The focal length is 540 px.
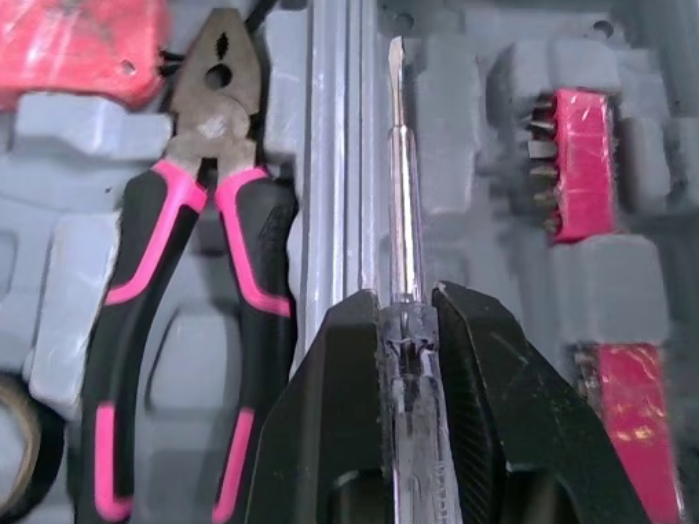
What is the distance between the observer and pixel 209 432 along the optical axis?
0.474ft

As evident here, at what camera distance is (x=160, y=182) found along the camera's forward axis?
0.152 metres

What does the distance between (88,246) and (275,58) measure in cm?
7.9

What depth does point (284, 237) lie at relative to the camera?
152 millimetres

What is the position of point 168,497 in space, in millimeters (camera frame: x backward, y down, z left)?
(-141, 61, 47)

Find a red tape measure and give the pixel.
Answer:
[59,17]

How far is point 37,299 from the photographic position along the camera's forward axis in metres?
0.152

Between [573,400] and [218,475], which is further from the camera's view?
[218,475]

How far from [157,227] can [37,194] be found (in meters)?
0.043

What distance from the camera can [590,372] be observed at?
14.6 centimetres

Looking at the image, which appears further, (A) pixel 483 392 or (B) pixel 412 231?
(B) pixel 412 231

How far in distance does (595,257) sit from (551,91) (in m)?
0.055

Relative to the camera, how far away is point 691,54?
169 mm

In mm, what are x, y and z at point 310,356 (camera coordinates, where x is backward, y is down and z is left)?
(-76, 13, 5)

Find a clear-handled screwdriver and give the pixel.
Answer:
(398, 264)

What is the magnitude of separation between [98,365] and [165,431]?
0.025m

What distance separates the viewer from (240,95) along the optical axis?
16.3 cm

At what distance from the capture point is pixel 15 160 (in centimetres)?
16.1
